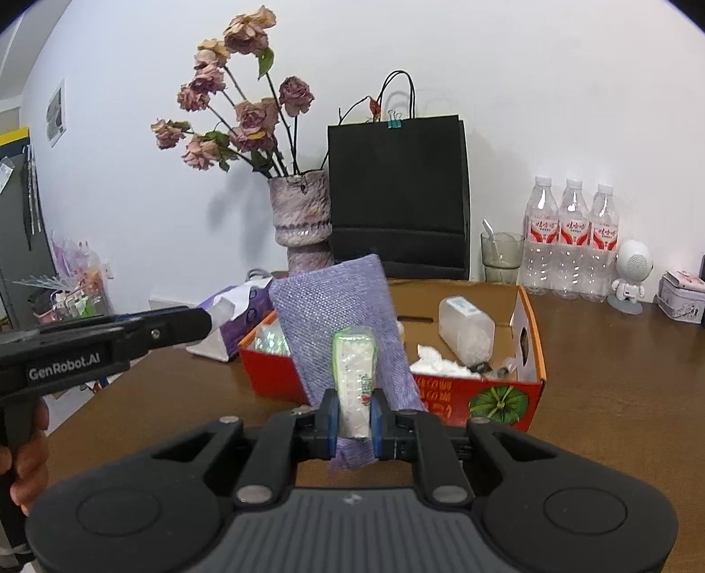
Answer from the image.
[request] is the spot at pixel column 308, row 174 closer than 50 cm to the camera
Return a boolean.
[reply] False
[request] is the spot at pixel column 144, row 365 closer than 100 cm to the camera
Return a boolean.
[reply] True
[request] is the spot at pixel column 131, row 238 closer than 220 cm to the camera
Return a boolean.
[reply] True
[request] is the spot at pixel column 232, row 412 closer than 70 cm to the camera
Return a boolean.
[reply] True
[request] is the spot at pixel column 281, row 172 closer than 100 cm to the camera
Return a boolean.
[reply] True
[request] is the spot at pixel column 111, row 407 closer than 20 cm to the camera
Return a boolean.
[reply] False
